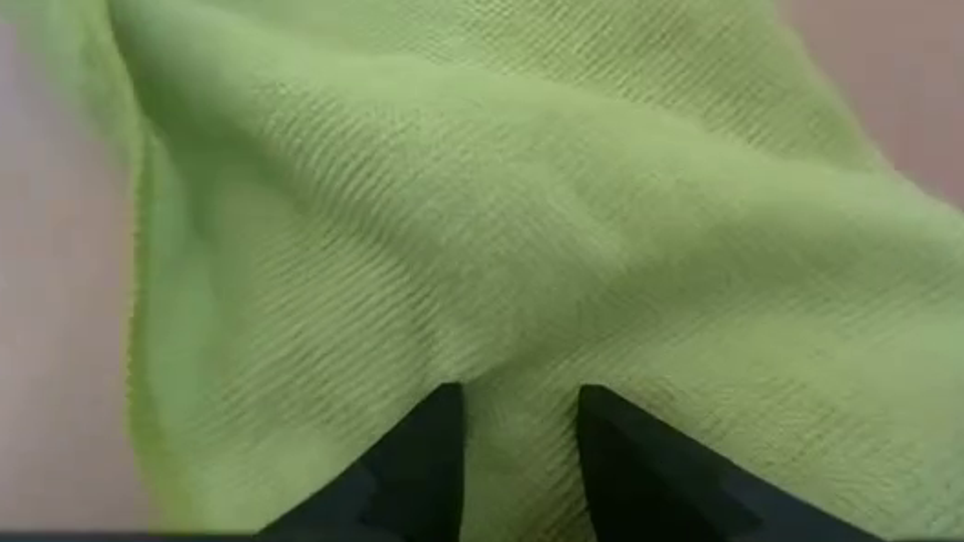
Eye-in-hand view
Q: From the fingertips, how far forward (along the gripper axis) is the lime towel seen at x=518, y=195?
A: 1.3 cm or so.
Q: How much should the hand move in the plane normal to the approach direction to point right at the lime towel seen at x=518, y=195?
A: It's 0.1 cm to the right and 4.0 cm up in the gripper's frame.
